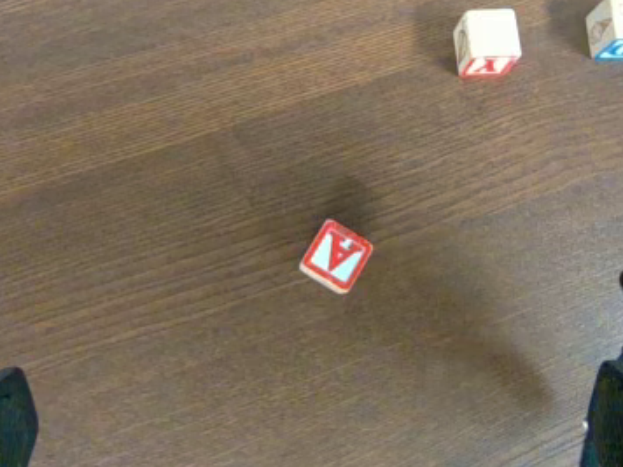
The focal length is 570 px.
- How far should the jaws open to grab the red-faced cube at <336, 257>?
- Approx. 2.9cm.
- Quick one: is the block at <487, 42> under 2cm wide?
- Nope.
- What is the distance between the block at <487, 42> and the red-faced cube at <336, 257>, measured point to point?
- Approx. 16.0cm.
